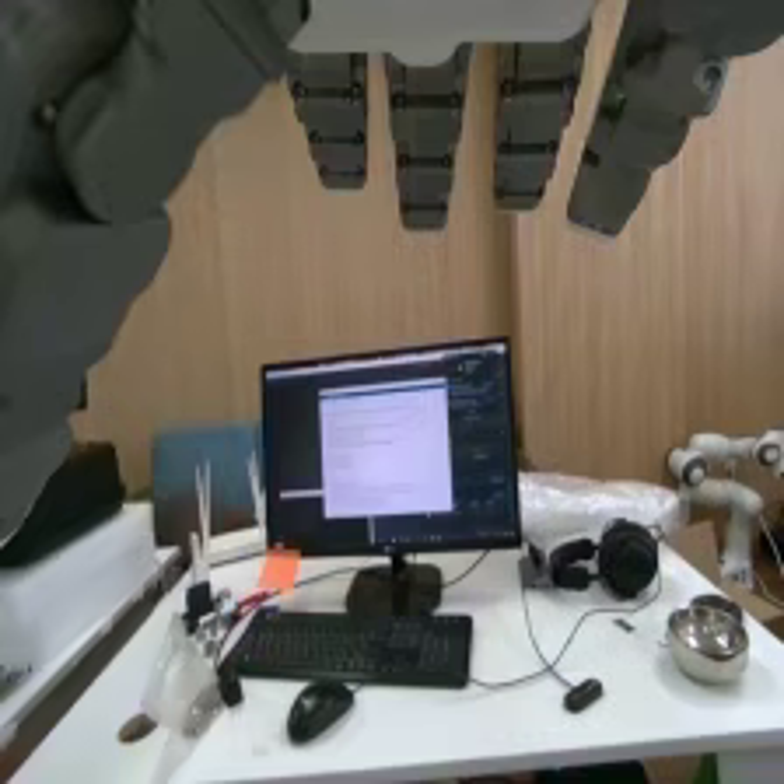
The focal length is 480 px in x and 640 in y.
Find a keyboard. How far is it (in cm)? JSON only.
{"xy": [435, 652], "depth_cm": 83.2}
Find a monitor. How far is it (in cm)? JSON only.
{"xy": [397, 456], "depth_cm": 101.9}
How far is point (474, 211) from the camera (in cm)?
267.1
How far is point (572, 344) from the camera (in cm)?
250.0
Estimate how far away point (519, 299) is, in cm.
248.9
